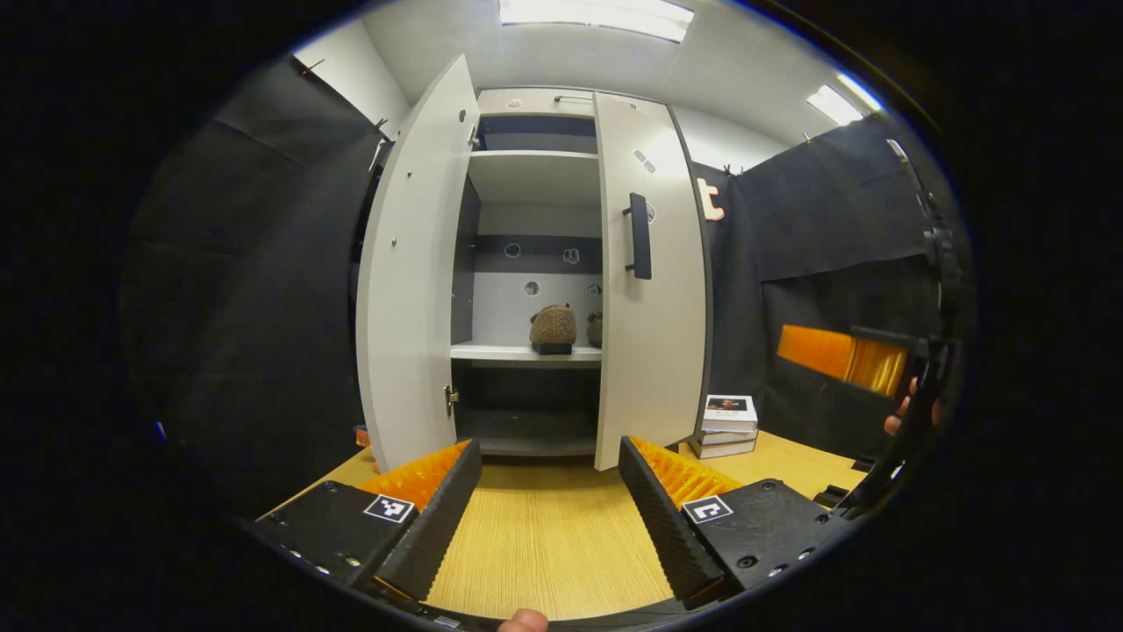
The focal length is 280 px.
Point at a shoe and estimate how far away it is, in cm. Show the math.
Location: (551, 323)
Edge pixels: (531, 329), (575, 329)
Size in the image = 575 - 531 = 44 px
Actual size ≈ 7.2 cm
Distance from the camera = focal length × actual size / size in the image = 280 × 7.2 / 44 = 45.8 cm
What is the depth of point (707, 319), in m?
0.47
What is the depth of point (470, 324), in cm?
71.7
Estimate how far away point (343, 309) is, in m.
0.80
